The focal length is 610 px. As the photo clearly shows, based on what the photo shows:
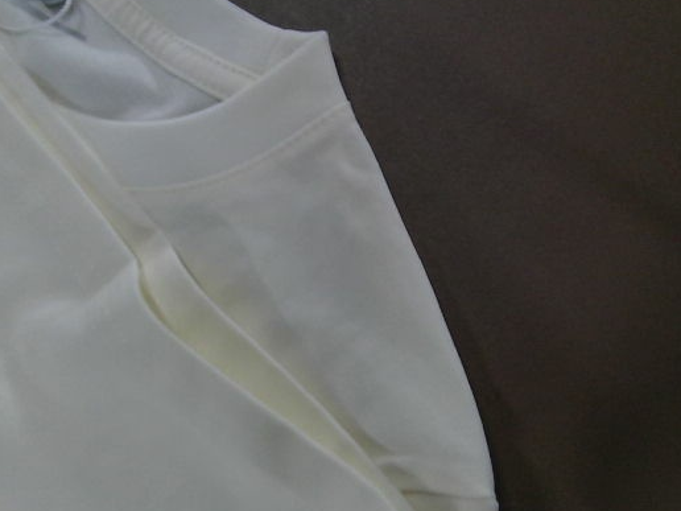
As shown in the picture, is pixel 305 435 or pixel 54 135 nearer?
pixel 305 435

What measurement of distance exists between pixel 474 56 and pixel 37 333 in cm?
15.7

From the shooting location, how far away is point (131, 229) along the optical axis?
0.617ft

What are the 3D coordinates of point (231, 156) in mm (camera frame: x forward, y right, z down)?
(184, -33, -30)

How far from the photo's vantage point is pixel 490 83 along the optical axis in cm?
17.3

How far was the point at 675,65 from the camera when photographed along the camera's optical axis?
16.4cm

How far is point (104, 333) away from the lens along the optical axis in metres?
0.187

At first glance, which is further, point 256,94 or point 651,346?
point 256,94

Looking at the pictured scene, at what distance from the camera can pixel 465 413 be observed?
165 mm

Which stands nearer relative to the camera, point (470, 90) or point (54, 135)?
point (470, 90)

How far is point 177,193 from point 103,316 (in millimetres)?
45

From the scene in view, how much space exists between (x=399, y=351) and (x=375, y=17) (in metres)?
0.097

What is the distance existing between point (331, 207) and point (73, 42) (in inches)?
4.07

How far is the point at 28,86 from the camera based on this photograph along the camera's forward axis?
0.199 meters

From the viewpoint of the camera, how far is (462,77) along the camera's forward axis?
6.85 inches

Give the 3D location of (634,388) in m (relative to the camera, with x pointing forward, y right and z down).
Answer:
(0.159, 0.075, 0.034)

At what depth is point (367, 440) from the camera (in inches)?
6.67

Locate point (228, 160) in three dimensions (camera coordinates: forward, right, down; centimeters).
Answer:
(18.4, -3.4, -2.9)

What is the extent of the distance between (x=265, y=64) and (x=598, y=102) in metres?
0.094

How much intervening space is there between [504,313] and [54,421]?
0.461 ft

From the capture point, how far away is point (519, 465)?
16.2 centimetres
